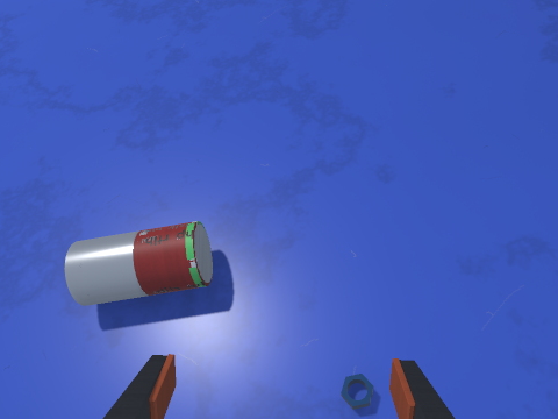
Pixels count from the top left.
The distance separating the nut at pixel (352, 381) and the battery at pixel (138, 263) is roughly 3.4 inches.
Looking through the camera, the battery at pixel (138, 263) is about 6.8 inches away.
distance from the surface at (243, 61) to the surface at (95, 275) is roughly 6.1 inches
